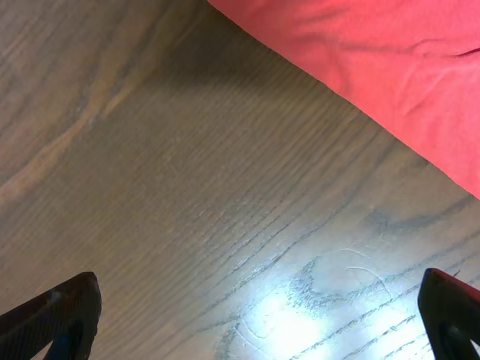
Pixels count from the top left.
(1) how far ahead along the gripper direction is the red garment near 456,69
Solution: 15.1 centimeters forward.
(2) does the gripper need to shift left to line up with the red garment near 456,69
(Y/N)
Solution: N
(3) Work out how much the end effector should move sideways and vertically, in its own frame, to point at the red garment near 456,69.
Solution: 13.0 centimeters right and 4.9 centimeters up.
